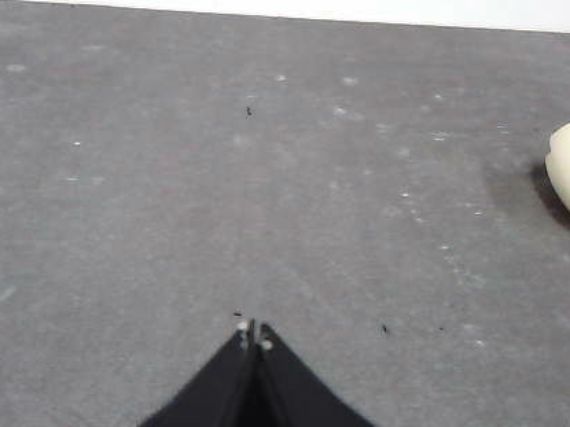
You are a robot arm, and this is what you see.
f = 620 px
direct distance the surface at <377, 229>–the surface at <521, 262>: 0.083 meters
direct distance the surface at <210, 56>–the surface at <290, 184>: 0.249 meters
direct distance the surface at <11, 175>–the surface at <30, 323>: 0.147 meters
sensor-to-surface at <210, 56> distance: 0.614 meters
